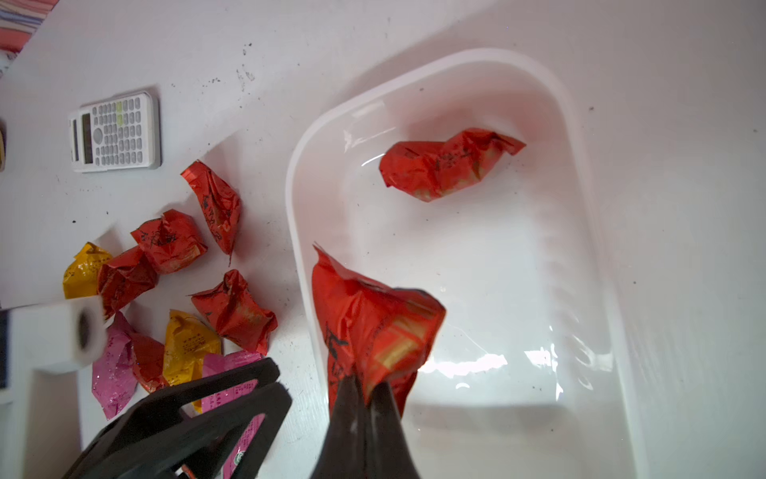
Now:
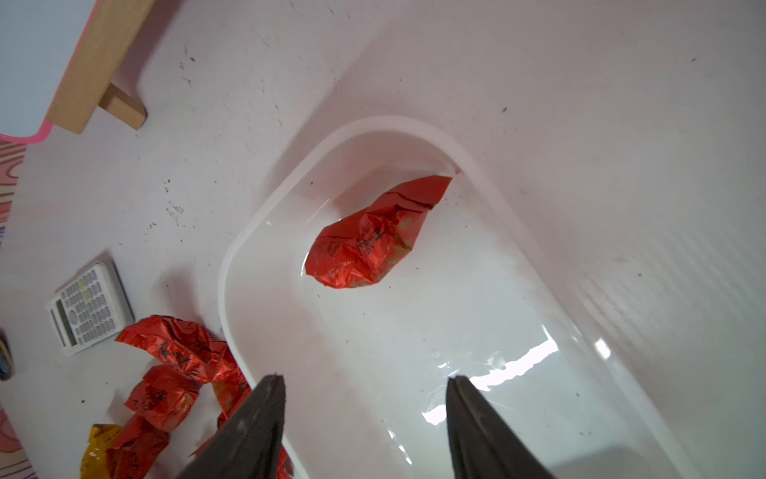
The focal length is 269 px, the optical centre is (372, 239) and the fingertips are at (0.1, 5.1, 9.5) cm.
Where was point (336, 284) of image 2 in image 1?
[403, 186]
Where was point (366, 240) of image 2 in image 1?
[452, 154]
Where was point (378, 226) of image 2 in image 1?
[467, 147]
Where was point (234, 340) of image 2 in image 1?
[293, 209]
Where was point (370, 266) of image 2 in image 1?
[438, 182]
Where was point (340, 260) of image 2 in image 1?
[417, 165]
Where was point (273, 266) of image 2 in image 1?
[333, 159]
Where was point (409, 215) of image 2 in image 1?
[497, 147]
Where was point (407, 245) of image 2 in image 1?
[479, 175]
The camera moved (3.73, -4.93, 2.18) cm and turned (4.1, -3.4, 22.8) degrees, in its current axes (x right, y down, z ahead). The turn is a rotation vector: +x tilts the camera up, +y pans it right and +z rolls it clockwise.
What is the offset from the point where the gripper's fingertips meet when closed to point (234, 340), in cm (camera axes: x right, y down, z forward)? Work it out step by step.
Match in image 1: (293, 209)
Lens distortion: small, but non-square pixels can throw off triangulation
Depth by eye ≈ 18.2 cm
Right of the camera ≈ -9.4 cm
Down from the camera ≈ 6.4 cm
From the fingertips = (right, down, depth) − fingertips = (-9.4, 6.4, 18.2) − (0.1, 5.1, 9.5) = (-9.5, 1.3, 8.7) cm
Between the fingers? no
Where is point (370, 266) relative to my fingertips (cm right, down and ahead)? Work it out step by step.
Match in image 1: (438, 182)
Lens distortion: small
Corrected for the turn = (438, 182) rotated by (-4.1, 3.4, -22.8) degrees = (430, 177)
Parallax in y = 177 − 266 = -89 px
Pixels from centre = 177 − 239 = -62 px
Depth = (focal length × move down − pixels from centre × move ahead) ÷ parallax = (269 × (-4.93) − (-62) × 2.18) ÷ (-89) = (-1326.17 − (-135.16)) ÷ (-89) = -1191.01 ÷ (-89) = 13.4 cm
Right of the camera = (x − centre x) × depth ÷ focal length = (370 − 372) × 13.4 ÷ 269 = -0.1 cm
Down from the camera = (y − centre y) × depth ÷ focal length = (266 − 239) × 13.4 ÷ 269 = 1.3 cm
From the fingertips = (right, down, depth) − fingertips = (-0.1, 1.3, 13.4) − (0.1, 5.1, 9.5) = (-0.2, -3.8, 3.9) cm
Between the fingers? no
